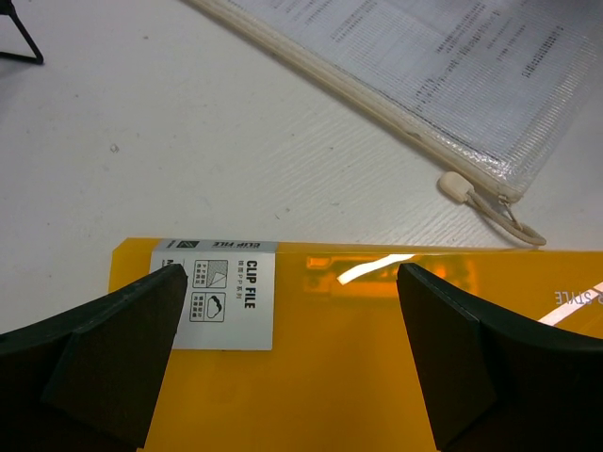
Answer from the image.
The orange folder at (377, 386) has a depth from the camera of 19.1 centimetres.
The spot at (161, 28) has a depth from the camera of 28.2 centimetres.
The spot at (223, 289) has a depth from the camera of 20.0 centimetres.
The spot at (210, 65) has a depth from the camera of 26.9 centimetres.
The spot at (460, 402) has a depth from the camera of 9.2 centimetres.
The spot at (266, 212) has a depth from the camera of 23.0 centimetres.
